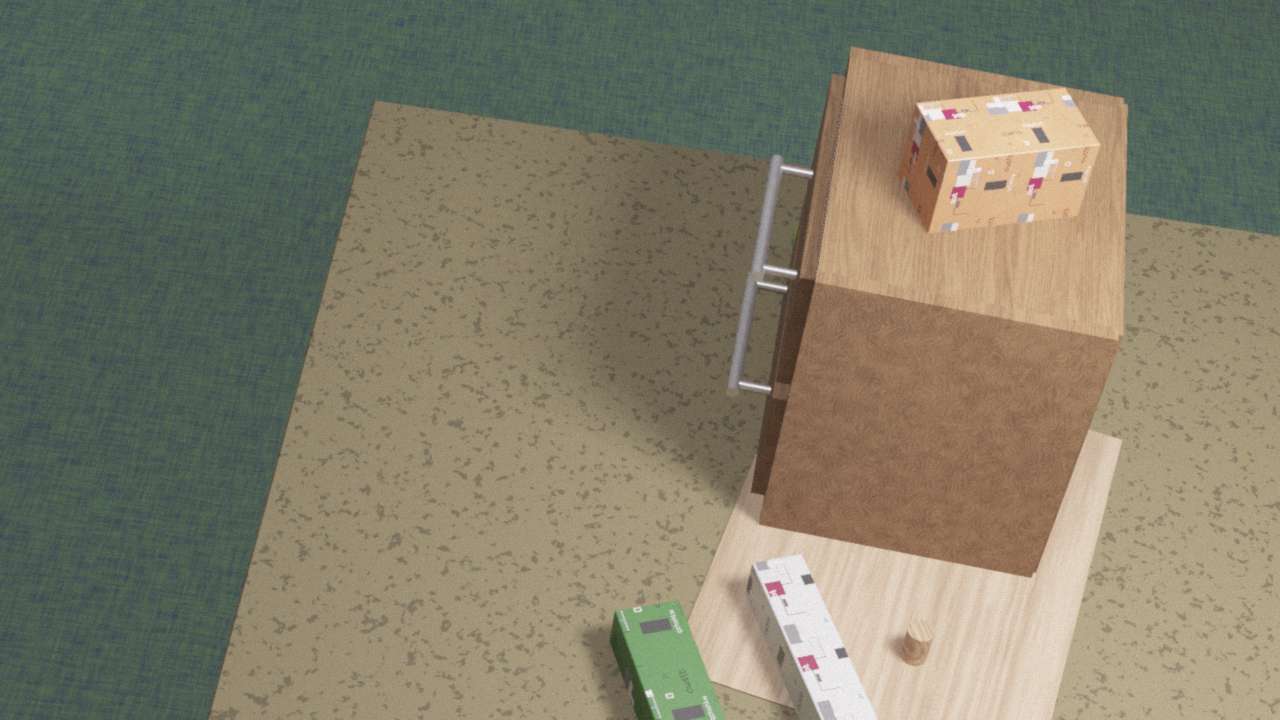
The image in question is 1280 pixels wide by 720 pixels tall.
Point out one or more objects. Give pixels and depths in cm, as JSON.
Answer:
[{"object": "box", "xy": [997, 160], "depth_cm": 178.3}]

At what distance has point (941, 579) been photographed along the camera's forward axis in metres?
1.95

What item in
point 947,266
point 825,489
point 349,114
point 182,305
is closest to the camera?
point 947,266

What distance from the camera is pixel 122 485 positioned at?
2929 millimetres

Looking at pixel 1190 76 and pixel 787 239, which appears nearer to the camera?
pixel 787 239

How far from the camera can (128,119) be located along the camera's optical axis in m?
3.39

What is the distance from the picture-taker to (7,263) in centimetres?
316.9

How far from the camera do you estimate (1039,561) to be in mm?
1952

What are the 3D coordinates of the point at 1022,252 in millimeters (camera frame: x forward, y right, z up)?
(1819, 288, 81)

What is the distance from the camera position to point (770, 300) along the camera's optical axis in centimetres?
215.2

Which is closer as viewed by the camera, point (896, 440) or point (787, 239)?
point (896, 440)

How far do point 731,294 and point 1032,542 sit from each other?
0.38 metres

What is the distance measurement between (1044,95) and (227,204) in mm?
1699

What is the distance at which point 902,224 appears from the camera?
1.82m

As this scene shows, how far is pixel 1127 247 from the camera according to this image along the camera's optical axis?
225.9cm

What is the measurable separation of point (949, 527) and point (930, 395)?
0.15 m

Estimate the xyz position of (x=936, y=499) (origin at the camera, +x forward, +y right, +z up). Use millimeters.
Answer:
(1910, 234, -110)

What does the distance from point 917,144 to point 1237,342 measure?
0.52 meters
